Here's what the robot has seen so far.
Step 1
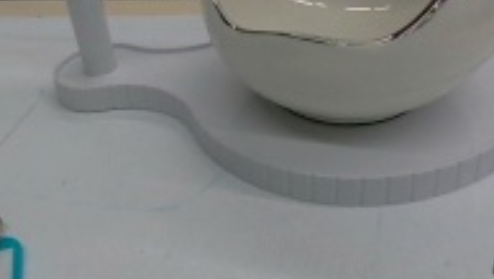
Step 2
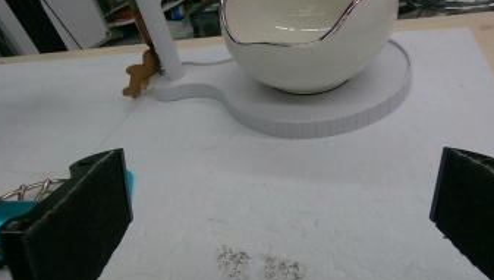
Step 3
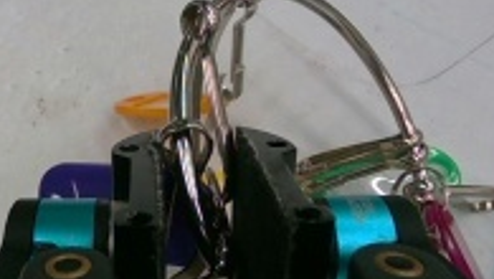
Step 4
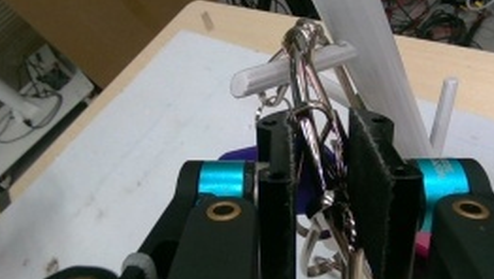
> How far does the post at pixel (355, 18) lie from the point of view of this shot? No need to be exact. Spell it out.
Thirteen centimetres.
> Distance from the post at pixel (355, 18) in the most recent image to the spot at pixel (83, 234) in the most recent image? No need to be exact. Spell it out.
Forty-three centimetres.
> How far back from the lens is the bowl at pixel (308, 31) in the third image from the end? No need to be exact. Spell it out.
Twenty-nine centimetres.
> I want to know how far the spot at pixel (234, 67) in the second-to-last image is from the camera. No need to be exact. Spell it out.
Twenty centimetres.
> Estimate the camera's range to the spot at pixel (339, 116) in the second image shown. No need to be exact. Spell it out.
Twenty-three centimetres.
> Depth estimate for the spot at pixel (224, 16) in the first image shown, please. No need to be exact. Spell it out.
Twenty-three centimetres.
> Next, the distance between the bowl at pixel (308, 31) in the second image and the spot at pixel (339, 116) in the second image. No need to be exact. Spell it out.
Ten centimetres.
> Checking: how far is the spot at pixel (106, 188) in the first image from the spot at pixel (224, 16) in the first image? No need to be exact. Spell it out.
Ten centimetres.
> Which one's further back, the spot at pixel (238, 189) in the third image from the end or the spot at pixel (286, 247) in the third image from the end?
The spot at pixel (238, 189) in the third image from the end.
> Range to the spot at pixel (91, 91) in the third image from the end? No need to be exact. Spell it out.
Thirty-nine centimetres.
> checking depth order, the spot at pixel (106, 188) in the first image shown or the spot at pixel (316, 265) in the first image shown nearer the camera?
The spot at pixel (316, 265) in the first image shown.
